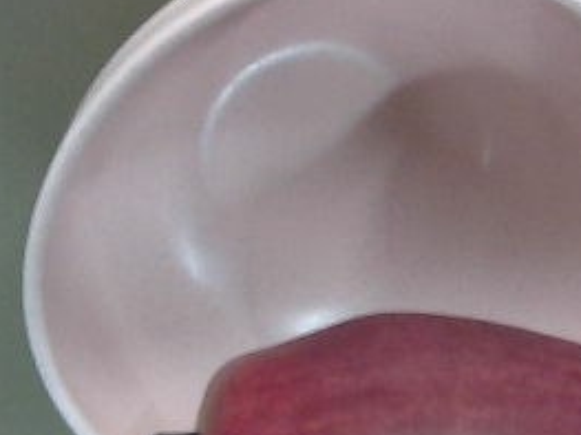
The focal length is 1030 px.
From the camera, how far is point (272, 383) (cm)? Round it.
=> Its depth is about 13 cm.
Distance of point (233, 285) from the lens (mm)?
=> Point (233, 285) sits about 247 mm away.
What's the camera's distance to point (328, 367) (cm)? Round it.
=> That's 13 cm.
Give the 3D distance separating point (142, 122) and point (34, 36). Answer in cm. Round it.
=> That's roughly 3 cm.
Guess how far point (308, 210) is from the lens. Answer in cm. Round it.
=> The camera is 24 cm from point (308, 210).
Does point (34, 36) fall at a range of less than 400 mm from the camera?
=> Yes.
